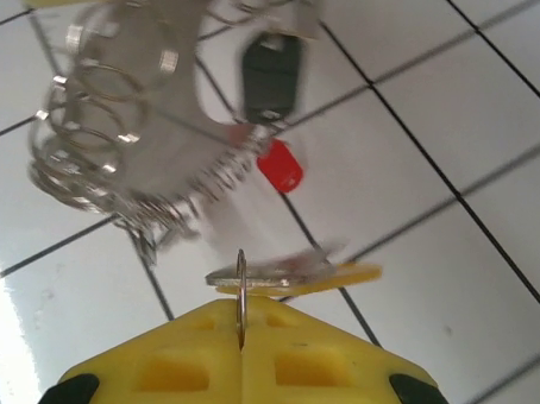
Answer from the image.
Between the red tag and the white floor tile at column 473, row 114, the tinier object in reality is the red tag.
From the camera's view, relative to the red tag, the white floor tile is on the right.
